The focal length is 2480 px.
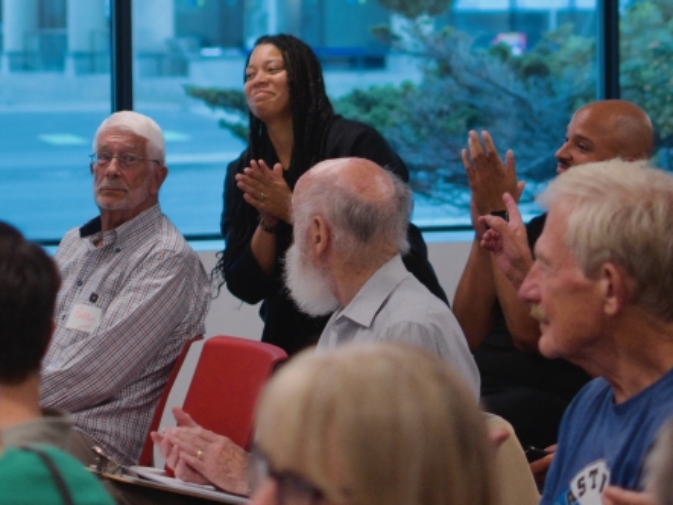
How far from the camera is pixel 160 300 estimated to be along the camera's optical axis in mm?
6579

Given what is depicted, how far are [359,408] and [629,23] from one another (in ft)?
30.2

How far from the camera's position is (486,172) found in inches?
266

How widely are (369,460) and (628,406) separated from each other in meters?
1.28

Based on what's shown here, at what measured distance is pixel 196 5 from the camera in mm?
10868

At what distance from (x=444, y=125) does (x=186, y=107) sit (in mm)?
1205

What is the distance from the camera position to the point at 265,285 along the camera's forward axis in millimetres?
7223

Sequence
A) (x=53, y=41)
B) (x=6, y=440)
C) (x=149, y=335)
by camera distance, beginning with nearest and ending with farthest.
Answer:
(x=6, y=440) < (x=149, y=335) < (x=53, y=41)

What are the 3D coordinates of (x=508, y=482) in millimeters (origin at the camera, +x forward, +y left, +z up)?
(4406, -304, -408)

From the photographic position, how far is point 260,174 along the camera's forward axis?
22.8ft

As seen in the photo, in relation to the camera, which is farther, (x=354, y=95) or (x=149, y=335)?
(x=354, y=95)

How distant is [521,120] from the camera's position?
11.3 m

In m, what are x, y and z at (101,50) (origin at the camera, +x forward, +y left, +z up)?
(10.76, 1.02, 0.87)

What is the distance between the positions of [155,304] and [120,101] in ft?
13.9

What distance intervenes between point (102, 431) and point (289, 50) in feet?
5.01

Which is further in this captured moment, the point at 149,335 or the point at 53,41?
the point at 53,41

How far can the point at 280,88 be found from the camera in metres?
7.41

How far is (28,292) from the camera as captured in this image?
337cm

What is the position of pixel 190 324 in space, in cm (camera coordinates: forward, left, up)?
(676, 40, -20)

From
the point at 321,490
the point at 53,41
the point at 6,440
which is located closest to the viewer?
the point at 321,490

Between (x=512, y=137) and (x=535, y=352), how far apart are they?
4.98m

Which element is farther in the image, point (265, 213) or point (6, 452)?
point (265, 213)

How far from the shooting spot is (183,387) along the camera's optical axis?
1045 centimetres
